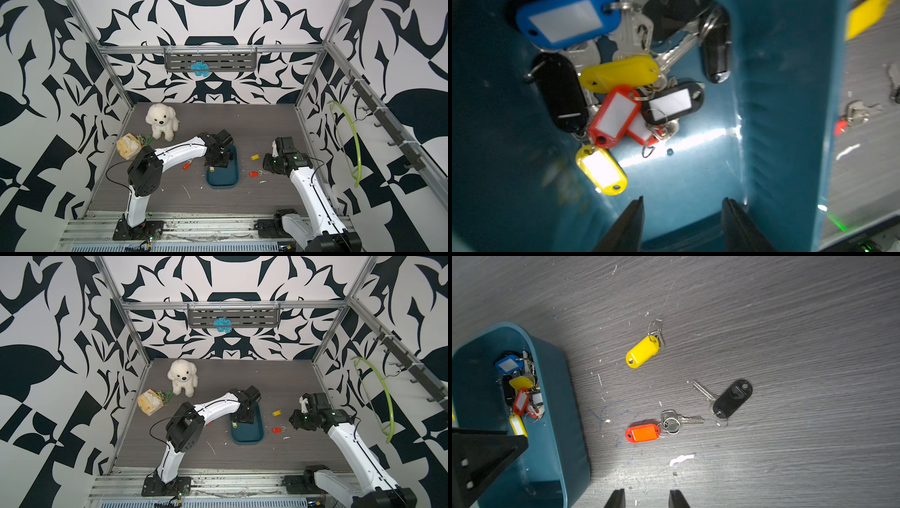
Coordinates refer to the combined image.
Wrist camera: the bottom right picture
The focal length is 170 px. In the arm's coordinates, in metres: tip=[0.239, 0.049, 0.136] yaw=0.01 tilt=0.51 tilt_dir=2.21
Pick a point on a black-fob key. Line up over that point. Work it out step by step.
Black-fob key: pixel (731, 401)
Where the gripper would land: (684, 437)
Offset right in the picture ≈ 0.052 m
Offset up in the picture ≈ 0.043 m
Picture right, in the arm's axes = (cos(yaw), sin(yaw)) = (cos(0.01), sin(0.01)) = (1.000, 0.010)
Picture up, in the arm's axes = (-sin(yaw), cos(yaw)) = (-0.010, 1.000)
Move = offset right · picture right + offset up · picture up = 0.052 · (1.000, 0.010) + 0.043 · (-0.010, 1.000) = (0.052, 0.044) m
Target = tip + move = (0.239, 0.049) + (0.052, 0.044) = (0.291, 0.093) m
Length of the move = √(0.052² + 0.044²) = 0.068 m
Lined up before moving (within 0.02 m)? 0.068 ≥ 0.02, so no
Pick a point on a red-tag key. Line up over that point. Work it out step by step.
Red-tag key: pixel (643, 433)
Where the gripper would land: (684, 437)
Offset right in the picture ≈ -0.055 m
Offset up in the picture ≈ 0.001 m
Picture right, in the arm's axes = (cos(yaw), sin(yaw)) = (cos(0.01), sin(0.01)) = (1.000, 0.010)
Picture up, in the arm's axes = (-sin(yaw), cos(yaw)) = (-0.010, 1.000)
Move = offset right · picture right + offset up · picture up = -0.055 · (1.000, 0.010) + 0.001 · (-0.010, 1.000) = (-0.055, 0.000) m
Target = tip + move = (0.239, 0.049) + (-0.055, 0.000) = (0.184, 0.049) m
Length of the move = √((-0.055)² + 0.000²) = 0.055 m
Lined up before moving (within 0.02 m)? 0.055 ≥ 0.02, so no
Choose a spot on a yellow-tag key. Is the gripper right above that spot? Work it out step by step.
Yellow-tag key: pixel (643, 351)
Where the gripper would land: (684, 437)
Offset right in the picture ≈ -0.053 m
Offset up in the picture ≈ 0.100 m
Picture right, in the arm's axes = (cos(yaw), sin(yaw)) = (cos(0.01), sin(0.01)) = (1.000, 0.010)
Picture up, in the arm's axes = (-sin(yaw), cos(yaw)) = (-0.010, 1.000)
Move = offset right · picture right + offset up · picture up = -0.053 · (1.000, 0.010) + 0.100 · (-0.010, 1.000) = (-0.054, 0.099) m
Target = tip + move = (0.239, 0.049) + (-0.054, 0.099) = (0.185, 0.148) m
Length of the move = √((-0.054)² + 0.099²) = 0.113 m
Lined up (within 0.02 m)? 0.113 ≥ 0.02, so no
